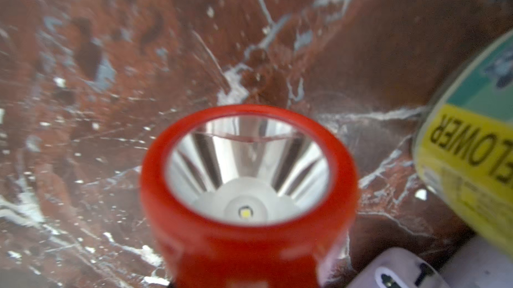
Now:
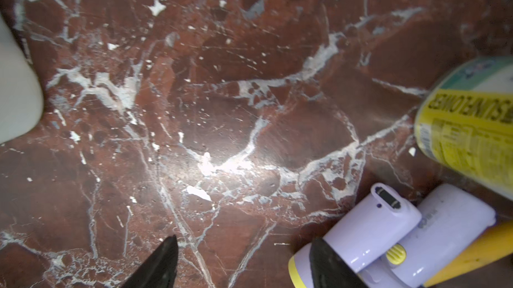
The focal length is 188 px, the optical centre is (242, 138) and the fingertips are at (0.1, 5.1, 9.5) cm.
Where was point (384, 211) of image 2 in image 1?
out of view
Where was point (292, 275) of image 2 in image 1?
out of view
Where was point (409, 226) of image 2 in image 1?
out of view
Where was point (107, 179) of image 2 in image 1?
[67, 283]
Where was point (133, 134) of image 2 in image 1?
[62, 242]
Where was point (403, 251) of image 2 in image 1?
out of view
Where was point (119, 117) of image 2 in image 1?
[39, 231]
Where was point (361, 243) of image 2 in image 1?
out of view
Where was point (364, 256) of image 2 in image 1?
out of view
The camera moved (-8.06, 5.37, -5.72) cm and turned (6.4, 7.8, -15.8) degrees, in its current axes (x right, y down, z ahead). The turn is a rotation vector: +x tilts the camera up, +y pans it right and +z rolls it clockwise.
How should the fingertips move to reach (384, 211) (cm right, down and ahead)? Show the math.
In image 1: out of view, so can't triangulate
Estimated depth ~ 15.2 cm
Right of the camera ~ 11.5 cm
Down from the camera ~ 5.5 cm
From the fingertips = (right, down, depth) - fingertips = (11.5, 5.5, 15.2) - (0.1, 5.1, 9.5) = (11.4, 0.4, 5.7) cm
Between the fingers? no
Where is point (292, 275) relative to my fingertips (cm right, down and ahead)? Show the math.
In image 1: out of view, so can't triangulate
Estimated depth ~ 18.2 cm
Right of the camera ~ 4.9 cm
Down from the camera ~ 12.5 cm
From the fingertips = (right, down, depth) - fingertips = (4.9, 12.5, 18.2) - (0.1, 5.1, 9.5) = (4.8, 7.4, 8.7) cm
Between the fingers? no
